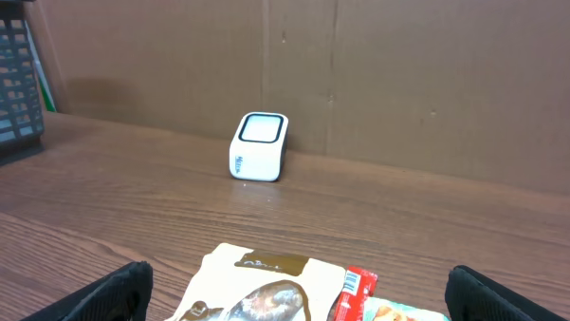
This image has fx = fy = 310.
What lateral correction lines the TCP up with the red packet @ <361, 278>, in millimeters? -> Right 64 mm.
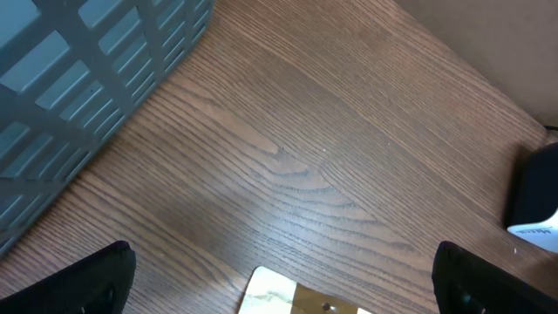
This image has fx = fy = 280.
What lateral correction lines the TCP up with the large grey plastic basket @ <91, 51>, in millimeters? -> Left 85 mm.
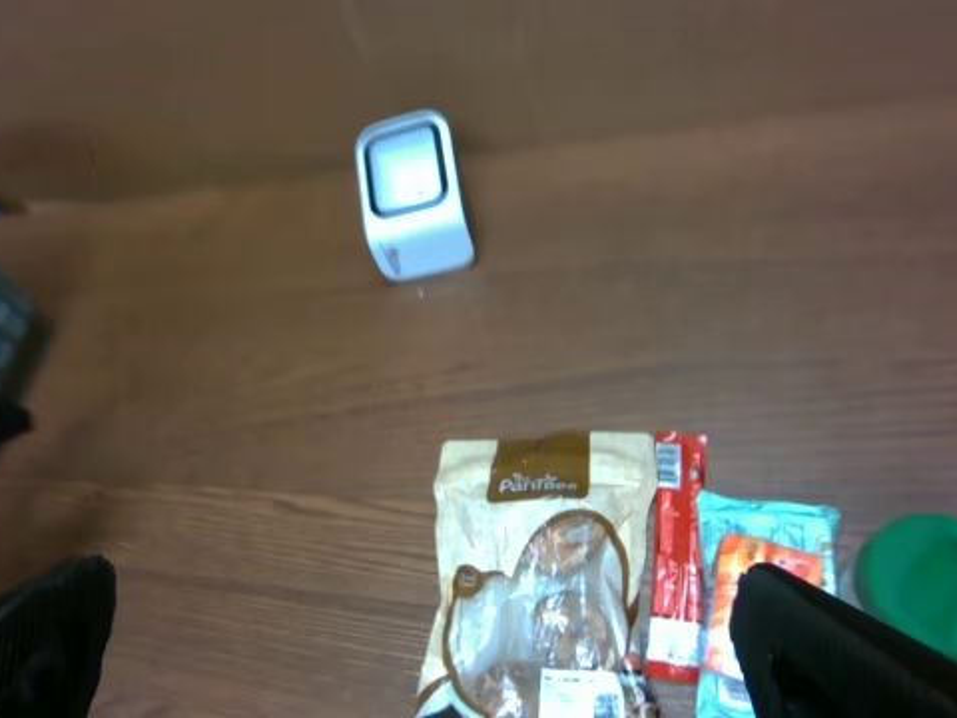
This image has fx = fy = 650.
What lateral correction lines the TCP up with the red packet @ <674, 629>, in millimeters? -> Right 146 mm.
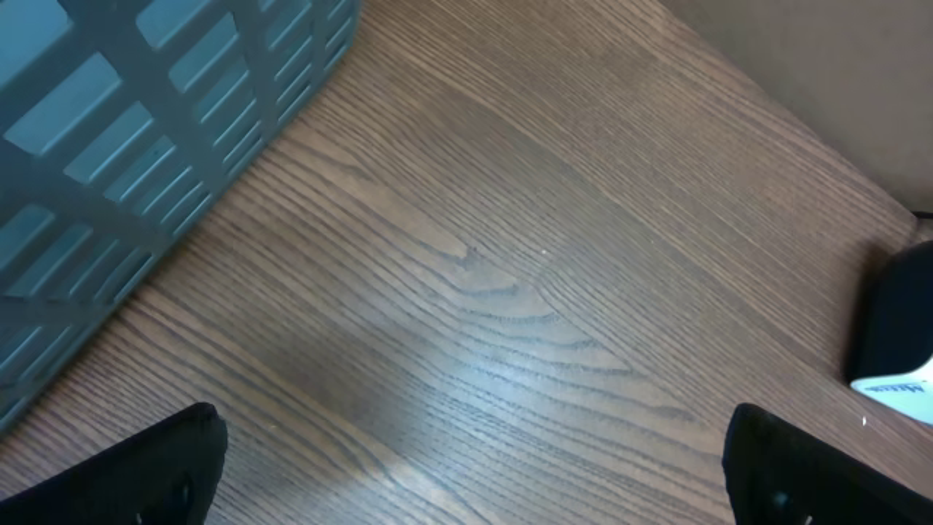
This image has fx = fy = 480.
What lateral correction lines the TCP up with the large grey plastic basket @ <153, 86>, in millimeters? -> Left 84 mm.
